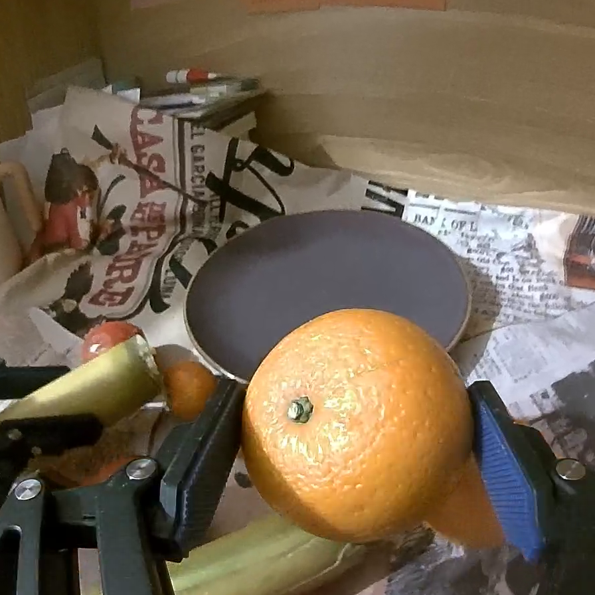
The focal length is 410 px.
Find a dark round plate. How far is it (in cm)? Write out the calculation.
Location: (295, 268)
Opposite edges: (185, 310), (460, 267)
Span in pixels = √((460 − 185)² + (310 − 267)²) = 278 px
Actual span ≈ 19.4 cm
Depth = focal length × actual span ÷ span in pixels = 410 × 19.4 ÷ 278 = 28.6 cm
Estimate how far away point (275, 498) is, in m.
0.09
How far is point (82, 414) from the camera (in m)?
0.16
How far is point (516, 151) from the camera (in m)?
0.34
